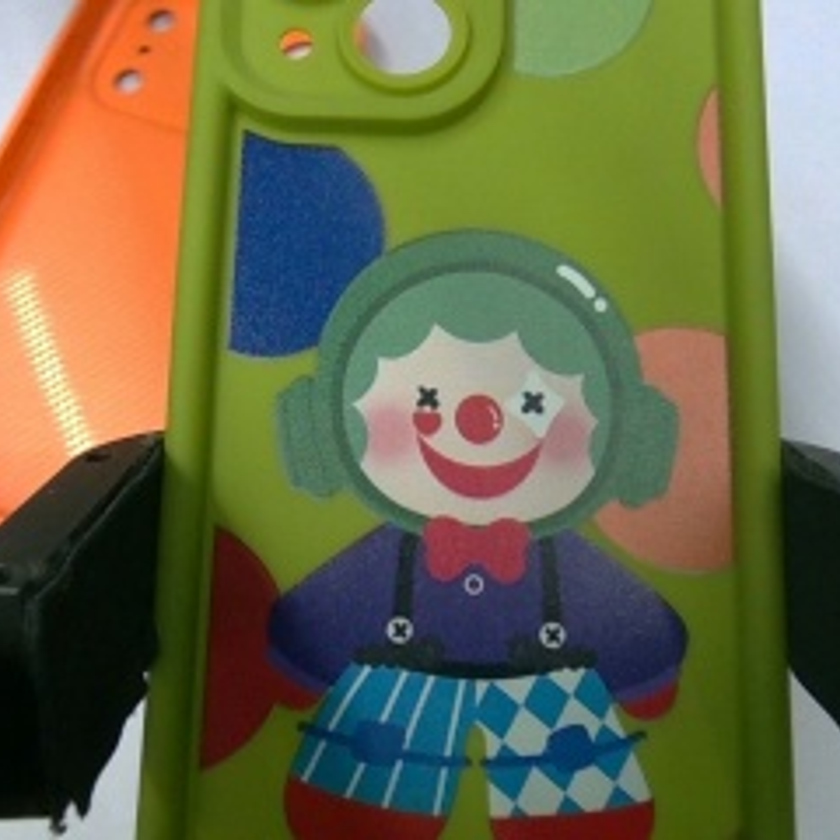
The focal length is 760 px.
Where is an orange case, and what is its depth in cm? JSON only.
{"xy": [19, 376], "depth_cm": 17.9}
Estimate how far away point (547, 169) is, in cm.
8.6
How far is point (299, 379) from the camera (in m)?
0.083
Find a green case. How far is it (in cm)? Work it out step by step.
Position in the image: (474, 621)
Endpoints: (169, 419), (775, 419)
Apparent span = 775 - 169 = 606 px
True span ≈ 6.5 cm
Depth = focal length · true span / apparent span = 760 · 6.5 / 606 = 8.2 cm
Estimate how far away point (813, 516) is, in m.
0.076
